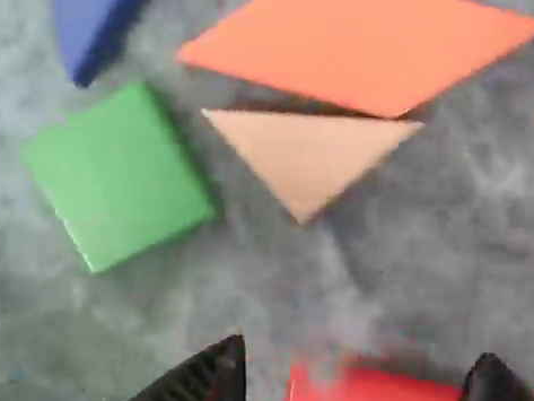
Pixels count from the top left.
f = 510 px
Side to side, the width of the block at (115, 172) is about 3 centimeters.
The distance between the lens and the block at (115, 172) is 12 centimeters.
